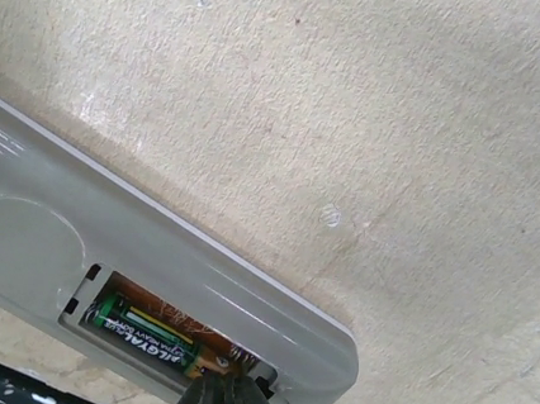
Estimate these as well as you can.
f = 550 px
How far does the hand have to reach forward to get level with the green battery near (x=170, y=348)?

0.2 in

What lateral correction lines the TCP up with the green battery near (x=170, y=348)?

left by 0.6 in

